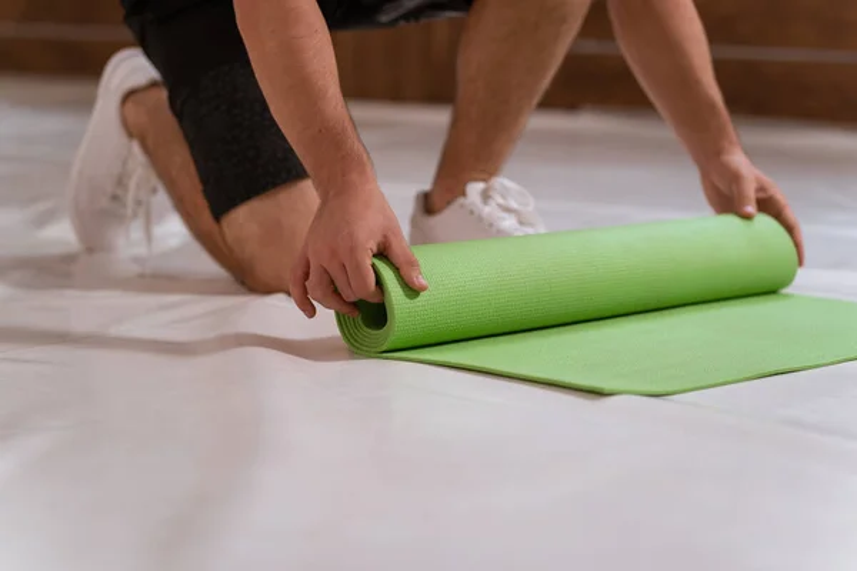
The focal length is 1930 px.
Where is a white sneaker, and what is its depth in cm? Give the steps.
Pixel: (112, 162)
Endpoints: (102, 250), (126, 49)
Size in pixels = sqrt((126 - 102)^2 + (250 - 49)^2) = 202 px
True size: about 27.0 cm
Distance from the camera = focal length * true size / size in pixels = 1930 * 27.0 / 202 = 258.0 cm
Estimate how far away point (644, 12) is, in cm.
233.2
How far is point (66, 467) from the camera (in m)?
1.702
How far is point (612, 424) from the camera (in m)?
1.779
